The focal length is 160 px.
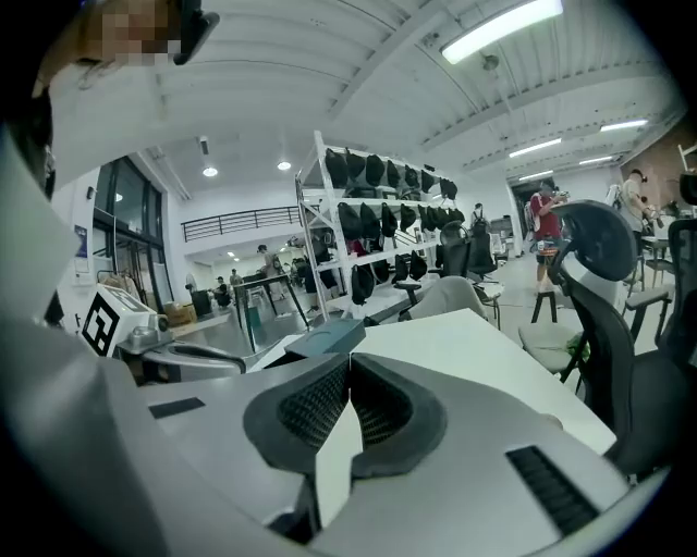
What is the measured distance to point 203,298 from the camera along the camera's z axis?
12.618ft

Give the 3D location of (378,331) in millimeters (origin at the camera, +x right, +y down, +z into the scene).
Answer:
(110, 220, 600)

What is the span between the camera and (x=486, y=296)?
1293 mm

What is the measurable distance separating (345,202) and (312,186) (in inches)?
27.80

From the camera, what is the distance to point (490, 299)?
49.80 inches

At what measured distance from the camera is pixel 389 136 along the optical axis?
2.29 meters

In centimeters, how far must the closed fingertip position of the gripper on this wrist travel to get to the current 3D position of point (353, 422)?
27.2

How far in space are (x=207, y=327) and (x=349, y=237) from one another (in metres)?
3.61

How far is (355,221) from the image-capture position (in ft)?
3.35

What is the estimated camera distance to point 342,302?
1.49 metres

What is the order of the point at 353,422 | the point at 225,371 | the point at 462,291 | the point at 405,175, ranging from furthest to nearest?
the point at 405,175 → the point at 462,291 → the point at 353,422 → the point at 225,371

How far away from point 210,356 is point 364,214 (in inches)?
43.46

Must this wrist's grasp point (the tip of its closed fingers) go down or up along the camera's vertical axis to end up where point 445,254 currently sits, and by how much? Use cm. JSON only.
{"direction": "up", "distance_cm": 18.1}

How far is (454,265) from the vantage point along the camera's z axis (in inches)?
42.56

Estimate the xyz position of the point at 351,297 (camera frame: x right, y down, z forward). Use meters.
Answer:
(0.012, 0.158, 1.062)

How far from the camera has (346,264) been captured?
1058 millimetres

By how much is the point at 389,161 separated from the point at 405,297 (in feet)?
3.96

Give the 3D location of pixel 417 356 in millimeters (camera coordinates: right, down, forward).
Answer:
(185, 226, 403)

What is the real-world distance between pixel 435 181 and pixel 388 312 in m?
1.69

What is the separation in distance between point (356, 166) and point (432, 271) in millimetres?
1256

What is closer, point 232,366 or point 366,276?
point 232,366

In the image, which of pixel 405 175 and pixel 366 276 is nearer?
pixel 366 276

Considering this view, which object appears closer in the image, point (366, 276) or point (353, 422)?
point (353, 422)

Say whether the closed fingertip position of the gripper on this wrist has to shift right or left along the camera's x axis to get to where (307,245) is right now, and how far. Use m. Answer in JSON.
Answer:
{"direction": "left", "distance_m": 0.380}

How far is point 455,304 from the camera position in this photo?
968 millimetres

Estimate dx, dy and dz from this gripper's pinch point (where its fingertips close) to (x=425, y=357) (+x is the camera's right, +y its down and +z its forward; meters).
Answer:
(0.209, 0.172, 0.284)

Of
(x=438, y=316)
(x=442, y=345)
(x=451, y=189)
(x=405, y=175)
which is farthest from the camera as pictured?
(x=451, y=189)
